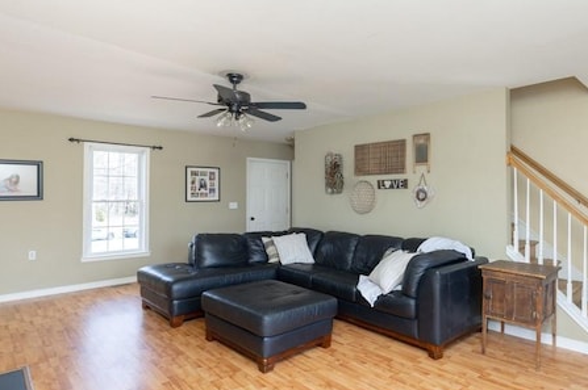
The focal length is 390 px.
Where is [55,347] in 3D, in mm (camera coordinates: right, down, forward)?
(-2024, 1311, 3608)

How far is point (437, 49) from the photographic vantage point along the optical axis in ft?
8.83

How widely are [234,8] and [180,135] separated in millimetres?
4516

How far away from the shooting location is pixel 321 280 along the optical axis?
161 inches

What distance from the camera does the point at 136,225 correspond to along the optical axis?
6.18 m

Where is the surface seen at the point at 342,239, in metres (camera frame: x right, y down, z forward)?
(0.62, 0.55, 4.75)

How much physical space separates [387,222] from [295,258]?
1.25 metres

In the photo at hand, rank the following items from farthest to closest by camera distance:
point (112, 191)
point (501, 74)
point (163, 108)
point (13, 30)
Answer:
point (112, 191) > point (163, 108) > point (501, 74) > point (13, 30)

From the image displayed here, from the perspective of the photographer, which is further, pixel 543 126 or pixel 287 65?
pixel 543 126

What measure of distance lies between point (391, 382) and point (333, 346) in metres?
0.78

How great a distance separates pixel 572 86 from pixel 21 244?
6.76m

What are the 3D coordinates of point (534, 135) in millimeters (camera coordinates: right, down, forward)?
(2786, -683, 4152)

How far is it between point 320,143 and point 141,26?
3.62 meters

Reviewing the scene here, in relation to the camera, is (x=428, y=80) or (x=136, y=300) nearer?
(x=428, y=80)

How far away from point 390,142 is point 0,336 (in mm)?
4464

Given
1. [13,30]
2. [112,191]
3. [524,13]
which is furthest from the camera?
[112,191]

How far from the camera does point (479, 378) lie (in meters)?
2.70

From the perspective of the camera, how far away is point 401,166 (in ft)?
15.1

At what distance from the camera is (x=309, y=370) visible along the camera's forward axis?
9.69ft

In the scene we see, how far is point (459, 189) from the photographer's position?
4.02 metres

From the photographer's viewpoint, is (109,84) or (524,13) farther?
(109,84)

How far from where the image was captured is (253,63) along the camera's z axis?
316cm

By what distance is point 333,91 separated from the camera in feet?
12.9
